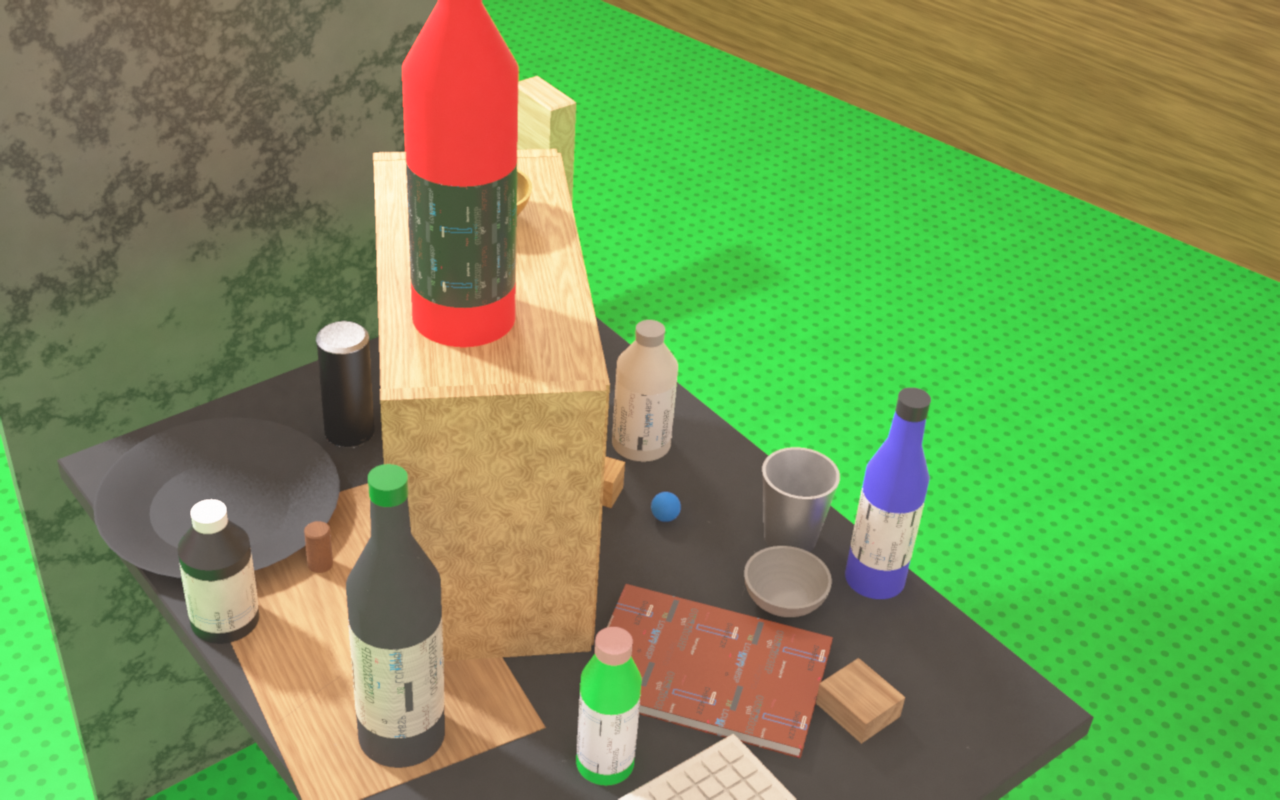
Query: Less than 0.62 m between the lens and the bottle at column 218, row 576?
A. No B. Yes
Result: A
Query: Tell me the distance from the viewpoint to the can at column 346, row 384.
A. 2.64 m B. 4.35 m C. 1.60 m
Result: C
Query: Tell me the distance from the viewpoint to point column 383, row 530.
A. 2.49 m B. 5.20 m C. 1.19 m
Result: C
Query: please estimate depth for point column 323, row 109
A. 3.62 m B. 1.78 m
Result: B
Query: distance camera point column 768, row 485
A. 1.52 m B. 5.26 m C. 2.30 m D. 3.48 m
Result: A
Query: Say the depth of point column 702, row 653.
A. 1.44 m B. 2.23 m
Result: A
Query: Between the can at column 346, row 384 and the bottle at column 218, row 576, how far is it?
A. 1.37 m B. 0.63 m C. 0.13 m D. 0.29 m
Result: D
